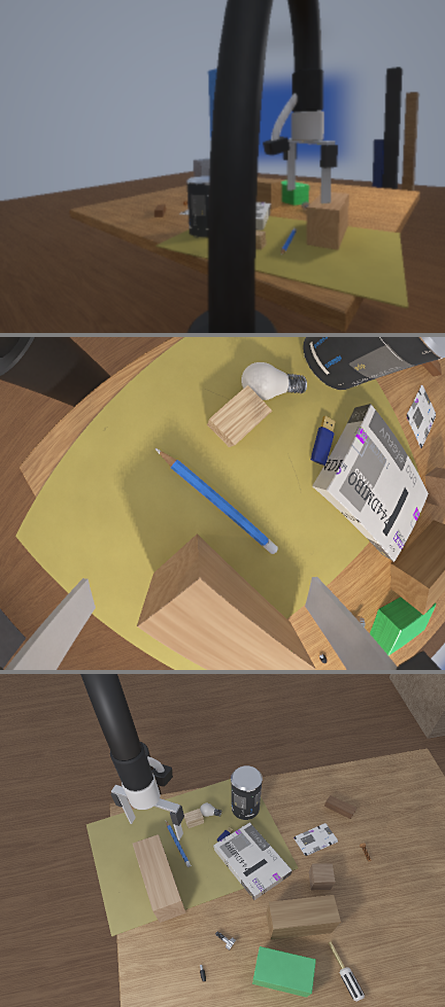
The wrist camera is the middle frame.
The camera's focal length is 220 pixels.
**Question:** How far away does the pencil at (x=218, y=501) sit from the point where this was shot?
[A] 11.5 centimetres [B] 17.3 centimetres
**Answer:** [B]

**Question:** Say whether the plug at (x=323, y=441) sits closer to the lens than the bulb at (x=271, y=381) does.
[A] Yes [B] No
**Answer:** [B]

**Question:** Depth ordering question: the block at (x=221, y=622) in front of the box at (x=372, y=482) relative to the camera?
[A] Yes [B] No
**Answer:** [A]

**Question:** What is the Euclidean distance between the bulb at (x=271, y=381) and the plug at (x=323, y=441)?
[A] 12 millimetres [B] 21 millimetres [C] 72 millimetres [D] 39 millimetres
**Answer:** [C]

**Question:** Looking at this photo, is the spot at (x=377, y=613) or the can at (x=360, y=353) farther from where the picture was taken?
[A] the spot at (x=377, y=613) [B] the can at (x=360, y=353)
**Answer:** [A]

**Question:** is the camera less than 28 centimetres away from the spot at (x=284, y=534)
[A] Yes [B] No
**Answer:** [A]

